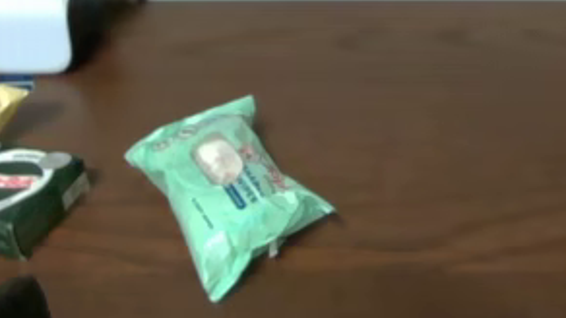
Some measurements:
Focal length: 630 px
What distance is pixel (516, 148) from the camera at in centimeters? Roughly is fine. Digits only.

39

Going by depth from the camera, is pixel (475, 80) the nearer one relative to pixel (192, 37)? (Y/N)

Y

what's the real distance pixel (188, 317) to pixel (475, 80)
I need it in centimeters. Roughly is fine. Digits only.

28

